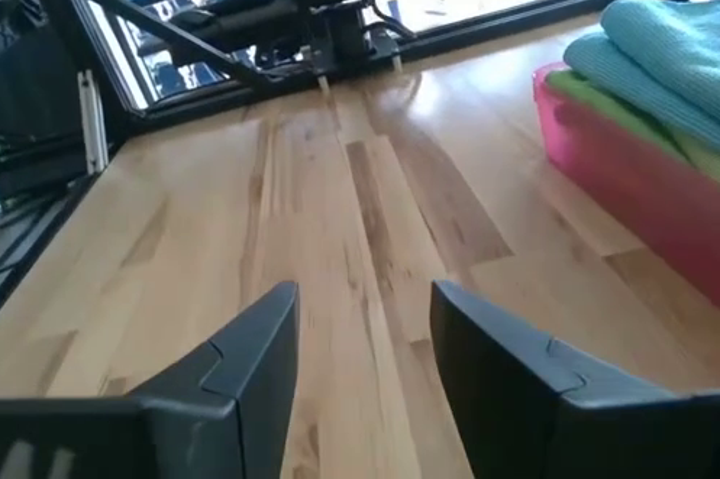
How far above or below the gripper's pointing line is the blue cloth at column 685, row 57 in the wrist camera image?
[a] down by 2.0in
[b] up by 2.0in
b
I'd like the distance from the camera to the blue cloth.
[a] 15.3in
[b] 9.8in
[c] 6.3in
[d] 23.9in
b
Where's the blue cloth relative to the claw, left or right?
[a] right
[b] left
a
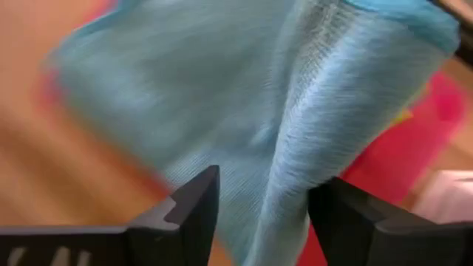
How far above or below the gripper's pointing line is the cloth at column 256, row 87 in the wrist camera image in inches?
Up by 0.8in
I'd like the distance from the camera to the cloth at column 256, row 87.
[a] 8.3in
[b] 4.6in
a
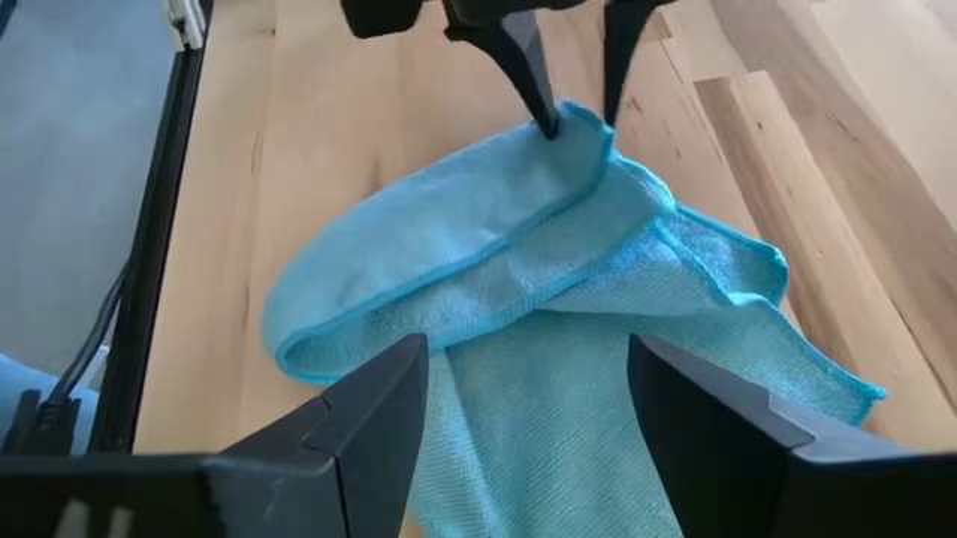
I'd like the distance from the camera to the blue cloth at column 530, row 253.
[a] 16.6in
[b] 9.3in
b
